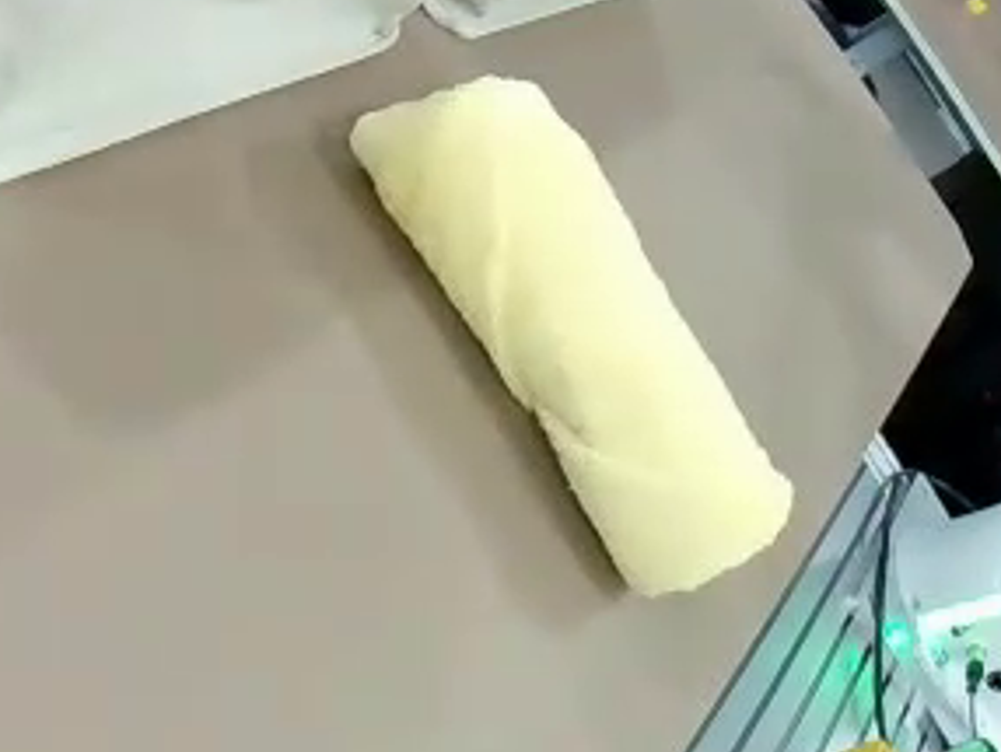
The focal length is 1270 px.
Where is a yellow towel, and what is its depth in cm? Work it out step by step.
Pixel: (488, 180)
Edge pixels: (436, 96), (736, 564)
Span in the image = √((736 − 436)² + (564 − 96)²) = 556 px
Real span ≈ 21.3 cm
Depth = focal length × real span / span in the image = 1270 × 21.3 / 556 = 48.7 cm
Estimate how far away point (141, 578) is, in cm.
36.5
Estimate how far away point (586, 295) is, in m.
0.470
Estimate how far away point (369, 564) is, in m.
0.427
